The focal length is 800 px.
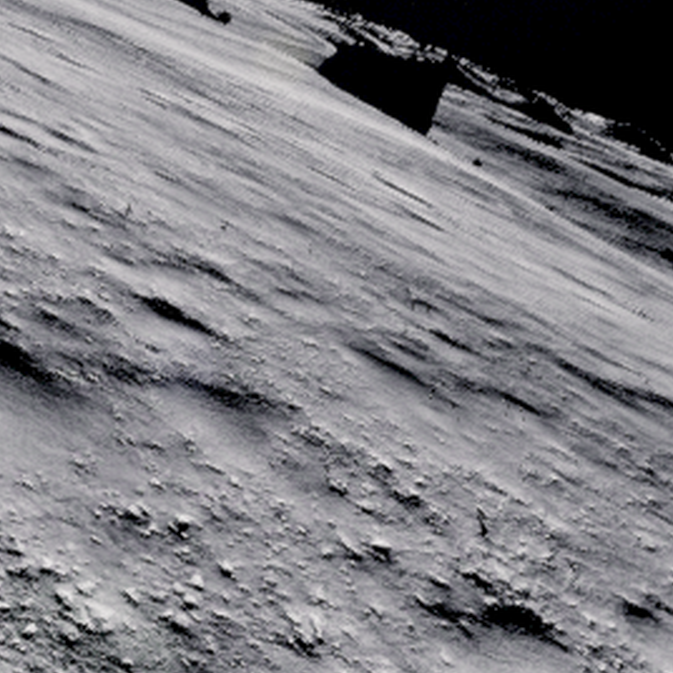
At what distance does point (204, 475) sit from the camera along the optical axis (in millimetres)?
4860

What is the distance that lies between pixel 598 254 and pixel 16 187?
24067 mm

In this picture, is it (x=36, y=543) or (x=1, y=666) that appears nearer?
(x=1, y=666)

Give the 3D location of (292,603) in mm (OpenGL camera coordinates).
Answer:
(-249, -1284, -4305)

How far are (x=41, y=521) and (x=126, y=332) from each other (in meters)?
2.25

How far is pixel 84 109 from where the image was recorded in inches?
477

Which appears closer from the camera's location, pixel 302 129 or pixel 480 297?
pixel 480 297

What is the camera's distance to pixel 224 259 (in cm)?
847

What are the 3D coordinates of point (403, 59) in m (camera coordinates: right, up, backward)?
(6.40, 27.09, -75.82)

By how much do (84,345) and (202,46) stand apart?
42.4 m

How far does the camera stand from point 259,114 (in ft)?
68.8

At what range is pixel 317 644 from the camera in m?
4.15

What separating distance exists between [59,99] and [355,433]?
334 inches

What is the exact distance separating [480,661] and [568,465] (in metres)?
3.63

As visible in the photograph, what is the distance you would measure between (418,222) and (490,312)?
4.88 meters

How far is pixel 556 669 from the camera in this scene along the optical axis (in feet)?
16.4

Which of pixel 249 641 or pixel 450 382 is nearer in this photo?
pixel 249 641

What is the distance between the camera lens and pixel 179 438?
16.6ft

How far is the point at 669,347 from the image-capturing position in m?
16.7

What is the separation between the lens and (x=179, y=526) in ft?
14.3

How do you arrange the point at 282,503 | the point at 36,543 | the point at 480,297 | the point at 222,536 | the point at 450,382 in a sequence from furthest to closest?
the point at 480,297 → the point at 450,382 → the point at 282,503 → the point at 222,536 → the point at 36,543

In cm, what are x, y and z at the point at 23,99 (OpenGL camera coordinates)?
(-457, 345, -1089)

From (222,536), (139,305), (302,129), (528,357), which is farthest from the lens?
(302,129)
